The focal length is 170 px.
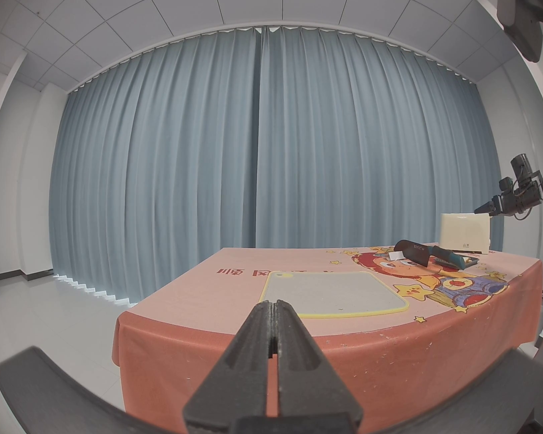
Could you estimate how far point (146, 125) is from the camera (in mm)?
1266

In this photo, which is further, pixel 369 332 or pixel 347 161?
pixel 347 161

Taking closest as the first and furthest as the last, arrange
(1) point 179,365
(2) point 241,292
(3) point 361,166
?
(1) point 179,365 → (2) point 241,292 → (3) point 361,166

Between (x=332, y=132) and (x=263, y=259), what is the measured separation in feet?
3.821

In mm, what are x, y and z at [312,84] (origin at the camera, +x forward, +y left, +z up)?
(1245, -359, 1131)

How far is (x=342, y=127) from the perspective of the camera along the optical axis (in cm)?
124.7

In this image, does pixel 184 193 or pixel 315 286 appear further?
pixel 184 193

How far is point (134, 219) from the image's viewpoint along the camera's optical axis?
4.242ft

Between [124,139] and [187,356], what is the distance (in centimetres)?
195.5

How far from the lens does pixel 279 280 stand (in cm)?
38.1

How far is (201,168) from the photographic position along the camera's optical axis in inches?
50.05

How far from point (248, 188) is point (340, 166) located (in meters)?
0.711

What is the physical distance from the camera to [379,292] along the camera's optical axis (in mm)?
289

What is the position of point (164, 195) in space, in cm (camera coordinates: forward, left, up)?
(129.6, 88.6, 17.6)

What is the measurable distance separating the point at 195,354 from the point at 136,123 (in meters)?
1.962

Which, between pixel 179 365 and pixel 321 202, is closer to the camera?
pixel 179 365

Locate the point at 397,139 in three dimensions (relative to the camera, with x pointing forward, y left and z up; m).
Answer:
(1.235, -1.094, 0.668)

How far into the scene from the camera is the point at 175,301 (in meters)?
0.264

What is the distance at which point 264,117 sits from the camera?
1.227 meters

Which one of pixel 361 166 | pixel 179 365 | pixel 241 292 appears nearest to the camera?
pixel 179 365

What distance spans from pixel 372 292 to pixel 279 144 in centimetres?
119.2

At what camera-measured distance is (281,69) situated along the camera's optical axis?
123.5cm

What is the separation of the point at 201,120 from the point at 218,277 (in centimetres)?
133.1
